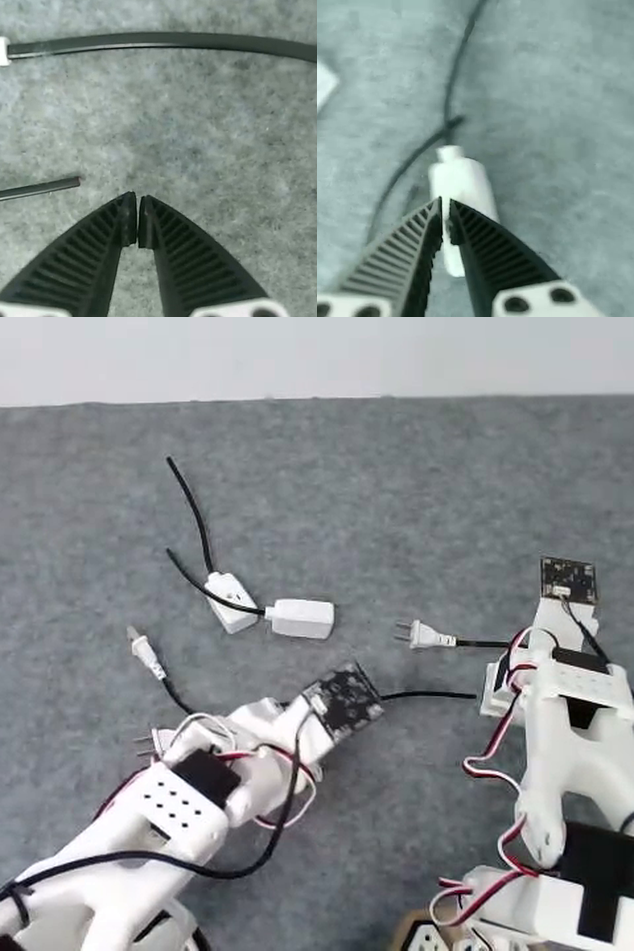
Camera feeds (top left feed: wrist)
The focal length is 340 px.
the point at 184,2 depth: 11.9 cm
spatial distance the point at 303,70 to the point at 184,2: 5.0 cm
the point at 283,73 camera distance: 12.5 cm
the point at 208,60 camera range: 12.3 cm
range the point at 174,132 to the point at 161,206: 2.9 cm
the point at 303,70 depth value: 12.6 cm
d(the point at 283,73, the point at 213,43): 2.9 cm
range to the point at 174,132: 12.9 cm
